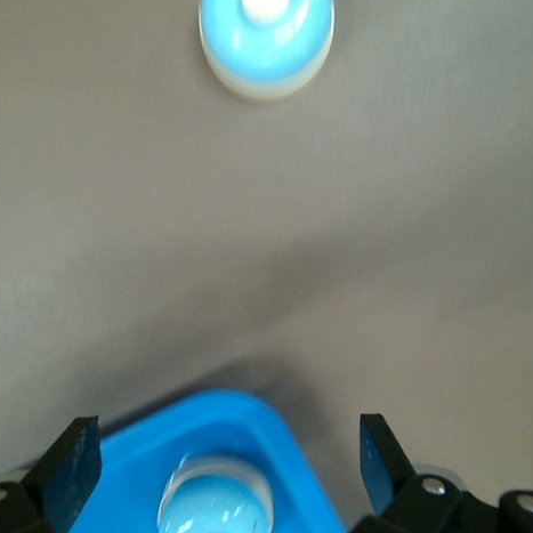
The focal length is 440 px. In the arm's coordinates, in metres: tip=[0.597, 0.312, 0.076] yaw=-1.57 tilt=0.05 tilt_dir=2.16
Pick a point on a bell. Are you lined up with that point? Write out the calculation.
Bell: at (216, 499)
Going straight down, the gripper lands at: (244, 350)
Gap right in the image: about -0.013 m
Gap up in the image: about -0.066 m
Image right, in the arm's axes = (cos(yaw), sin(yaw)) = (cos(-1.57), sin(-1.57)) = (0.001, -1.000)
Image up, in the arm's axes = (-sin(yaw), cos(yaw)) = (1.000, 0.001)
Move = gap right * image right + gap up * image up = -0.013 * (0.001, -1.000) + (-0.066) * (1.000, 0.001) = (-0.066, 0.013) m
Goal = tip + move = (0.597, 0.312) + (-0.066, 0.013) = (0.531, 0.325) m
Distance to move = sqrt((-0.066)^2 + 0.013^2) = 0.067 m
Lined up (within 0.02 m)? 0.067 >= 0.02, so no
